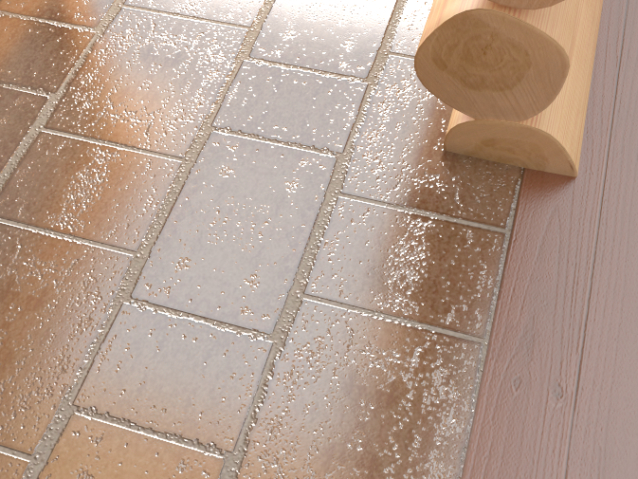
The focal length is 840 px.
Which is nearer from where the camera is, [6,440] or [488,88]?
[6,440]

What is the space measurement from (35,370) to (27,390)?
5 cm

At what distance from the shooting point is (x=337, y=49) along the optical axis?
236 cm

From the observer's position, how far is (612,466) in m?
1.66

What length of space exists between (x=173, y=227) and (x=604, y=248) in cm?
101

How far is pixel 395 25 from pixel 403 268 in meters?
0.83

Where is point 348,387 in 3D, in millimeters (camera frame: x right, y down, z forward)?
(61, 308, 1764)

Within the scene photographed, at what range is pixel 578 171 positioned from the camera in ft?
6.85

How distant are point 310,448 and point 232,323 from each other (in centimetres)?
33

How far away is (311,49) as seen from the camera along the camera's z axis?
7.74 ft

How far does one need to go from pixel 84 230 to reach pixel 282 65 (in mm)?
723

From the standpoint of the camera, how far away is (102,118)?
222cm

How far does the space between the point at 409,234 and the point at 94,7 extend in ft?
4.03

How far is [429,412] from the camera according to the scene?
68.2 inches

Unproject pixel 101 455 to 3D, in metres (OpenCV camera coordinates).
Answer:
(-0.44, 0.44, 1.68)

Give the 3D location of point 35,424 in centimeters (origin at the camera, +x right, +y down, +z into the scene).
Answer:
(-59, 38, 172)

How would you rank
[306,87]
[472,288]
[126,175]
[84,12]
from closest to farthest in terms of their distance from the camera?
[472,288] → [126,175] → [306,87] → [84,12]

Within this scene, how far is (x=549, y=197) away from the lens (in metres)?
2.04

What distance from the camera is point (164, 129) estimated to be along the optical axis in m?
2.19

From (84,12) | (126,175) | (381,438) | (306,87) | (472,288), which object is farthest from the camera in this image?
(84,12)

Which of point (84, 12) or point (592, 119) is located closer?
point (592, 119)

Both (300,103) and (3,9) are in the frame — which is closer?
(300,103)

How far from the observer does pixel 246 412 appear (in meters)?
1.73
